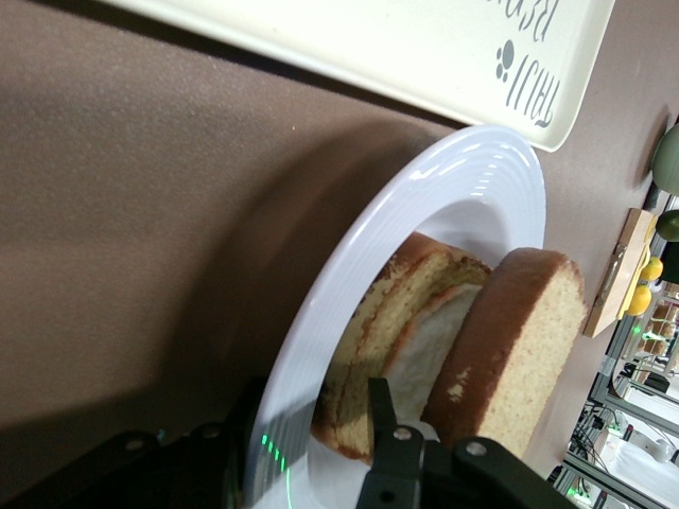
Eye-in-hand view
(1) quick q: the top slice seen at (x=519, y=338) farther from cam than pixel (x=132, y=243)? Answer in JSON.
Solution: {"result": true}
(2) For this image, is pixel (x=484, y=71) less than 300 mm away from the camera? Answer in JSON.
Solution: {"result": true}
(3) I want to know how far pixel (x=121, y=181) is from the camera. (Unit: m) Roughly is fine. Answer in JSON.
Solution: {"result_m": 0.10}
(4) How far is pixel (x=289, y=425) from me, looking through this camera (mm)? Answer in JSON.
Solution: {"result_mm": 125}
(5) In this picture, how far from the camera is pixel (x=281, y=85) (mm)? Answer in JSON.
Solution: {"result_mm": 122}
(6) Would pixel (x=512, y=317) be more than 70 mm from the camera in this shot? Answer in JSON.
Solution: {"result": true}
